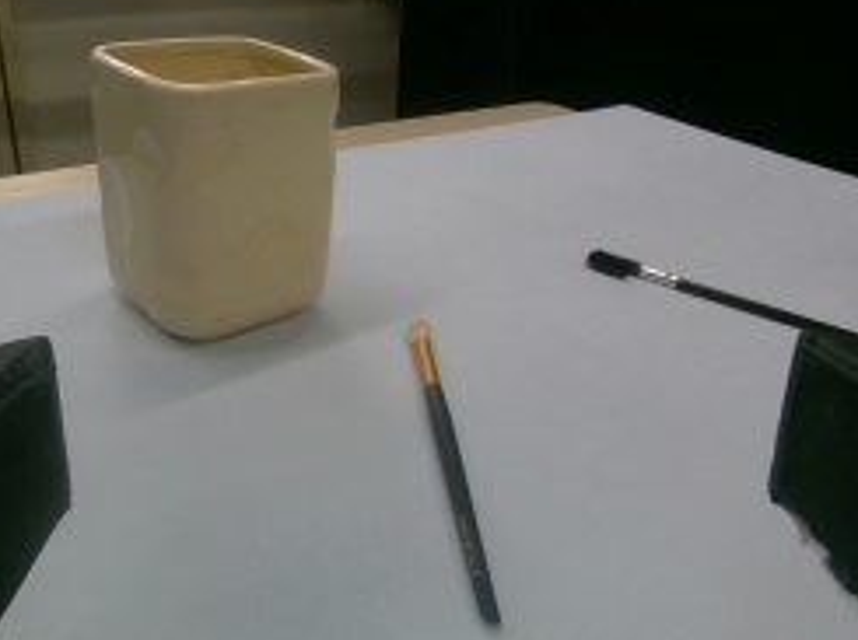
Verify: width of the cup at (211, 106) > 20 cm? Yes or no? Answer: no
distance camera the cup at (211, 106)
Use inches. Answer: approximately 10.6 in
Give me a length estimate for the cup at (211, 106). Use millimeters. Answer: approximately 138 mm
